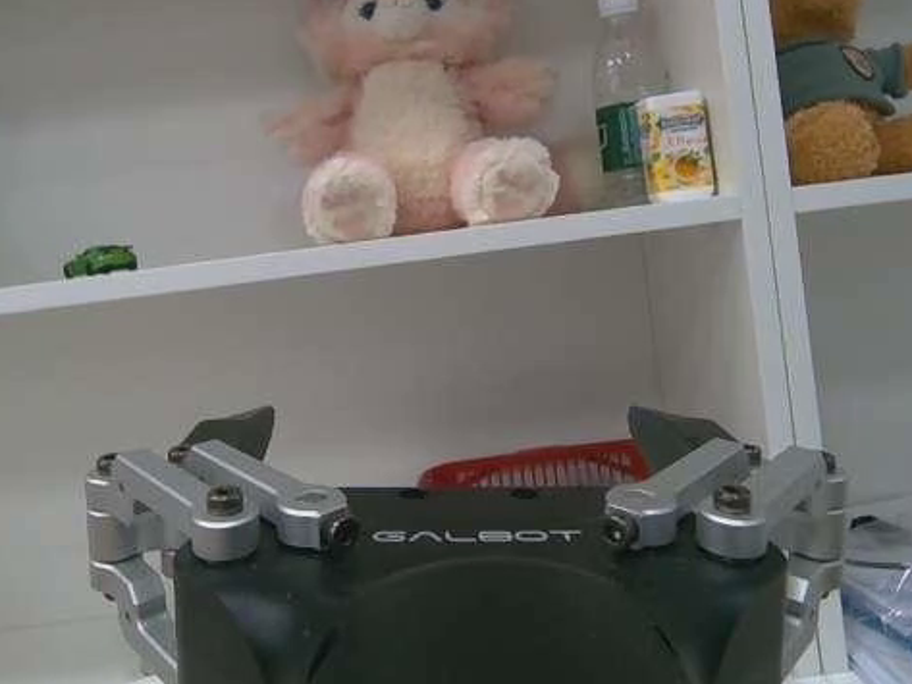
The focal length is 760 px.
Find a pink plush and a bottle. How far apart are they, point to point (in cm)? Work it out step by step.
Pink plush: pixel (403, 151), depth ~ 61.7 cm
Bottle: pixel (631, 74), depth ~ 62.1 cm
Offset across the image ~ 19.7 cm
Depth offset = 62.1 - 61.7 = 0.4 cm
Total distance = sqrt(offset across the image**2 + depth offset**2) = sqrt(19.7**2 + 0.4**2) = 19.7 cm
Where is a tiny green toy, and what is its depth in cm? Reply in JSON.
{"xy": [108, 257], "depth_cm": 61.3}
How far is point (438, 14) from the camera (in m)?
0.649
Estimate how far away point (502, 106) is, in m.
0.644
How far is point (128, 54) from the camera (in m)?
0.761
